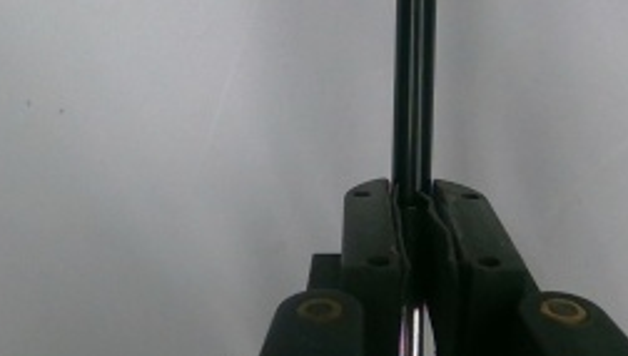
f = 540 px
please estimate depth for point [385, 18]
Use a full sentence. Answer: From the lens, point [385, 18] is about 5.8 inches away.
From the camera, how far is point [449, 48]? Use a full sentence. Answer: From where the picture was taken, point [449, 48] is about 5.8 inches away.
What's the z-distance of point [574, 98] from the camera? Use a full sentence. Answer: In this image, the depth of point [574, 98] is roughly 5.8 inches.
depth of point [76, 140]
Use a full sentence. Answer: In camera coordinates, point [76, 140] has a depth of 5.9 inches.
